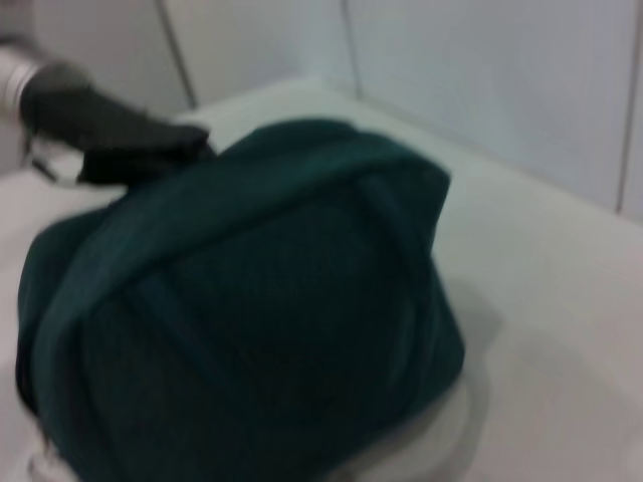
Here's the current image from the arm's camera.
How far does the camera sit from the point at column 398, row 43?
~26.4 inches.

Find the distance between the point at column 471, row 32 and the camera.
~22.0 inches.

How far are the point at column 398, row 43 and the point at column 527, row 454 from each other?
~18.4 inches.

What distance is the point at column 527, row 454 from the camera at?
~13.9 inches.

